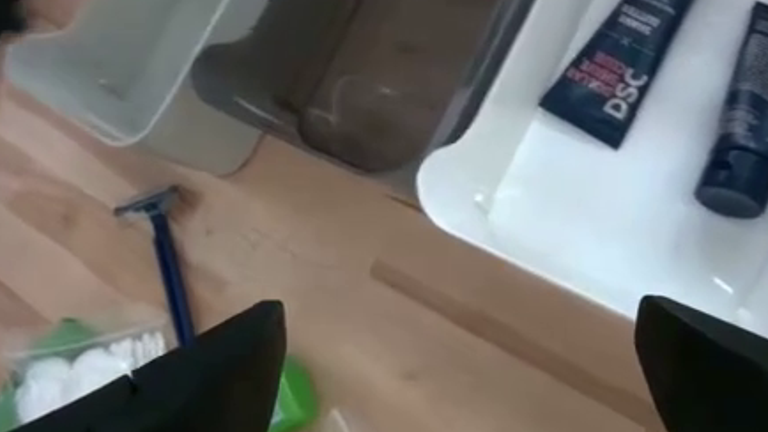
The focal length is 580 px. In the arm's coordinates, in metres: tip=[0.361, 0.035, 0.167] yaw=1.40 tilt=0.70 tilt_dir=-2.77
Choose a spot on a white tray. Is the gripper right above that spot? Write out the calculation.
White tray: pixel (600, 220)
Spot straight below the gripper: (597, 354)
Offset right in the image ≈ 0.005 m
Offset up in the image ≈ 0.063 m
Image right, in the arm's axes = (cos(yaw), sin(yaw)) = (cos(1.40), sin(1.40)) = (0.170, 0.985)
Image up, in the arm's axes = (-sin(yaw), cos(yaw)) = (-0.985, 0.170)
Move = offset right × image right + offset up × image up = 0.005 × (0.170, 0.985) + 0.063 × (-0.985, 0.170) = (-0.061, 0.016) m
Goal = tip + move = (0.361, 0.035) + (-0.061, 0.016) = (0.300, 0.051) m
Length of the move = √((-0.061)² + 0.016²) = 0.063 m
Lined up (within 0.02 m)? 0.063 ≥ 0.02, so no
